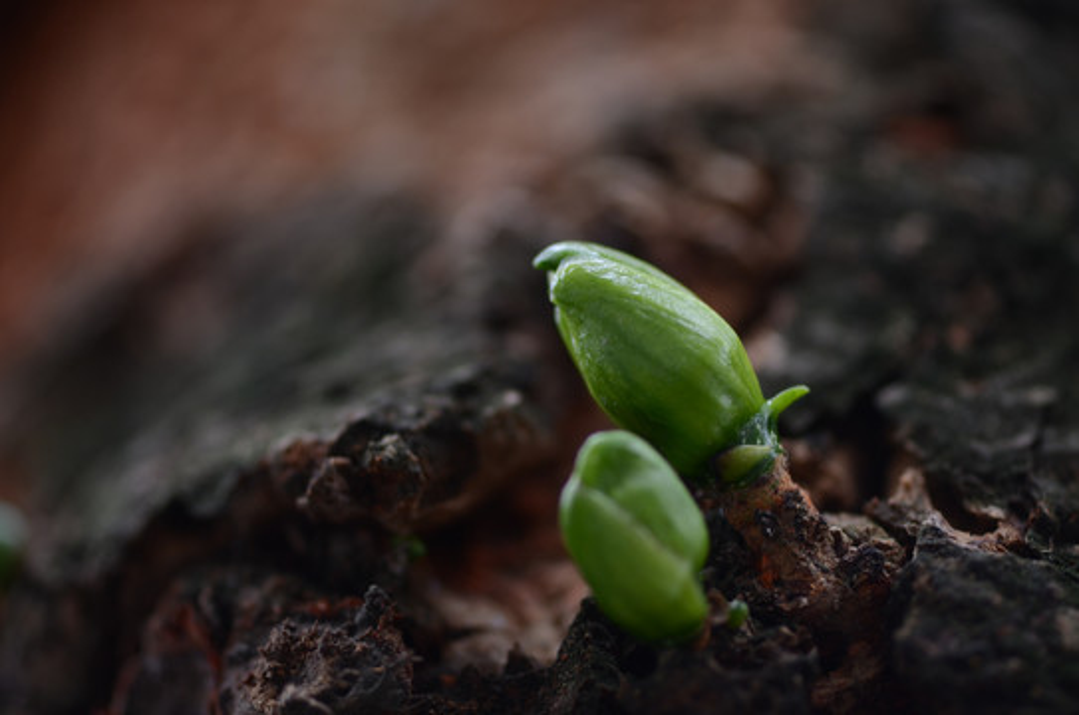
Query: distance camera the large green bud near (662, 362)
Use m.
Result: 0.057 m
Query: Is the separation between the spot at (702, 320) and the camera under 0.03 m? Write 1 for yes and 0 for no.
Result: 0
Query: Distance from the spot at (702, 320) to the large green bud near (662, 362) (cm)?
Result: 0.3 cm
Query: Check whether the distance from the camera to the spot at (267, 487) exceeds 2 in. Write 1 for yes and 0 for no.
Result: 1
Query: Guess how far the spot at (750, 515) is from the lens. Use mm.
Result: 60 mm
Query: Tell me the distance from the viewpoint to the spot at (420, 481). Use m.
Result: 0.066 m
